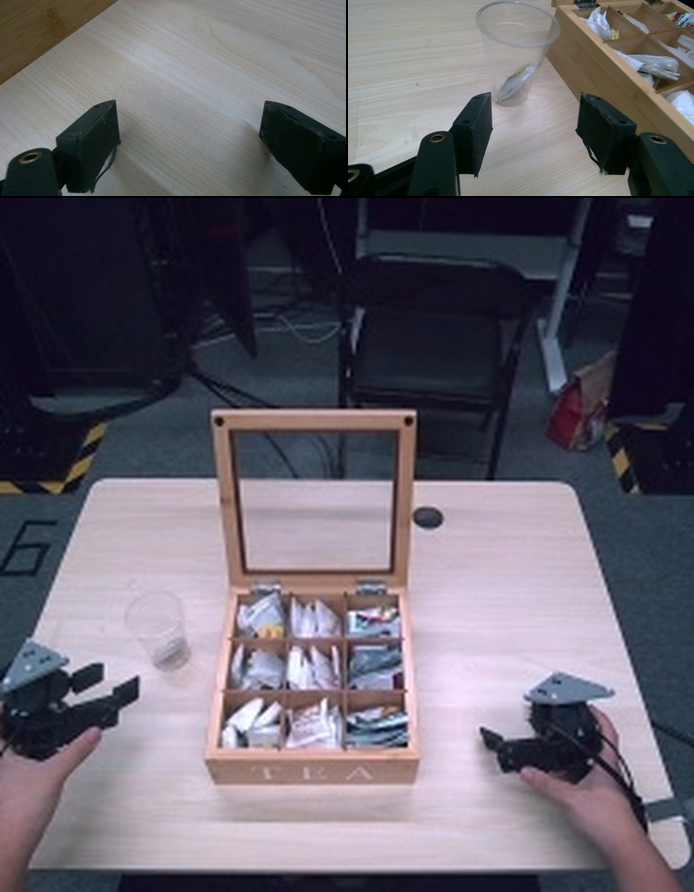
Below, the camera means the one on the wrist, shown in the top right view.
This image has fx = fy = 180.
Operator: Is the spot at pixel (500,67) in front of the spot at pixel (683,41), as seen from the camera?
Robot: yes
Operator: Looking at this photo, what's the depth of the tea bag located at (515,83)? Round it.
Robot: 17 centimetres
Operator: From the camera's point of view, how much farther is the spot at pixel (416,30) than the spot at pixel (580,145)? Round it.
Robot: 8 centimetres
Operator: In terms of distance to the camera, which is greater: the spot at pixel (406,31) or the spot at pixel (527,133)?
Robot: the spot at pixel (406,31)
